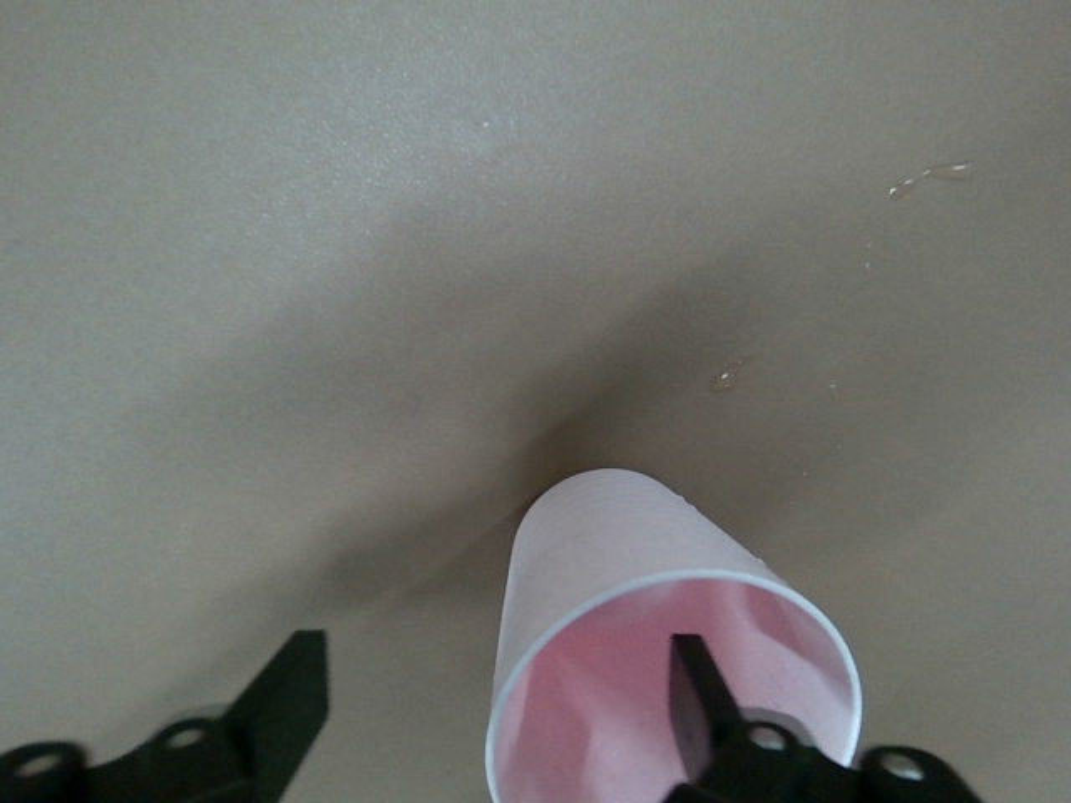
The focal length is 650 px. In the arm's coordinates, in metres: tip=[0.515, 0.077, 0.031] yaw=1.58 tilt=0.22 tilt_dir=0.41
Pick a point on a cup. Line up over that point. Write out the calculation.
Cup: at (620, 567)
Where the gripper would land: (500, 653)
Gap right in the picture ≈ 0.023 m
Gap up in the picture ≈ 0.042 m
Picture right, in the arm's axes = (cos(yaw), sin(yaw)) = (cos(1.58), sin(1.58)) = (-0.009, 1.000)
Picture up, in the arm's axes = (-sin(yaw), cos(yaw)) = (-1.000, -0.009)
Move = gap right × picture right + gap up × picture up = 0.023 × (-0.009, 1.000) + 0.042 × (-1.000, -0.009) = (-0.042, 0.023) m
Target = tip + move = (0.515, 0.077) + (-0.042, 0.023) = (0.473, 0.100) m
Length of the move = √((-0.042)² + 0.023²) = 0.048 m
Already lined up (within 0.02 m)? 0.048 ≥ 0.02, so no
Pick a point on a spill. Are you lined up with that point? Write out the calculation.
Spill: at (958, 171)
Where the gripper would land: (500, 653)
Gap right in the picture ≈ 0.138 m
Gap up in the picture ≈ 0.118 m
Picture right, in the arm's axes = (cos(yaw), sin(yaw)) = (cos(1.58), sin(1.58)) = (-0.009, 1.000)
Picture up, in the arm's axes = (-sin(yaw), cos(yaw)) = (-1.000, -0.009)
Move = gap right × picture right + gap up × picture up = 0.138 × (-0.009, 1.000) + 0.118 × (-1.000, -0.009) = (-0.119, 0.137) m
Target = tip + move = (0.515, 0.077) + (-0.119, 0.137) = (0.396, 0.214) m
Length of the move = √((-0.119)² + 0.137²) = 0.181 m
Lined up (within 0.02 m)? 0.181 ≥ 0.02, so no
